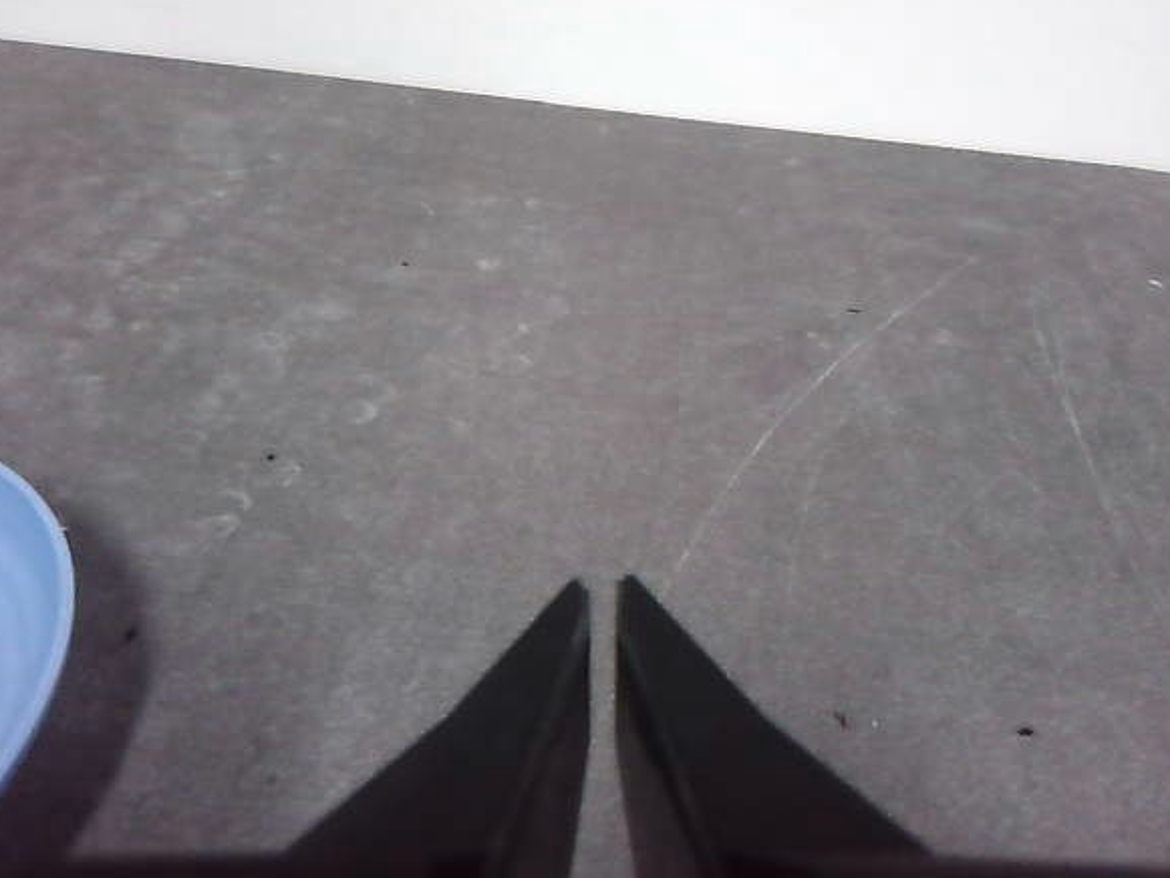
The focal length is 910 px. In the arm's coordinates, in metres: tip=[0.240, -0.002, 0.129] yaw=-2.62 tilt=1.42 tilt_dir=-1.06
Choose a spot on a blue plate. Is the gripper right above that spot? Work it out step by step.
Blue plate: pixel (7, 564)
Going straight down, the gripper lands: below the picture
Offset right in the picture ~ -0.159 m
Offset up in the picture ~ 0.103 m
Picture right, in the arm's axes = (cos(yaw), sin(yaw)) = (cos(-2.62), sin(-2.62)) = (-0.867, -0.498)
Picture up, in the arm's axes = (-sin(yaw), cos(yaw)) = (0.498, -0.867)
Move = offset right * picture right + offset up * picture up = -0.159 * (-0.867, -0.498) + 0.103 * (0.498, -0.867) = (0.189, -0.010) m
Goal = tip + move = (0.240, -0.002) + (0.189, -0.010) = (0.429, -0.012) m
Length of the move = sqrt(0.189**2 + (-0.010)**2) = 0.189 m
Lined up (within 0.02 m)? 0.189 >= 0.02, so no
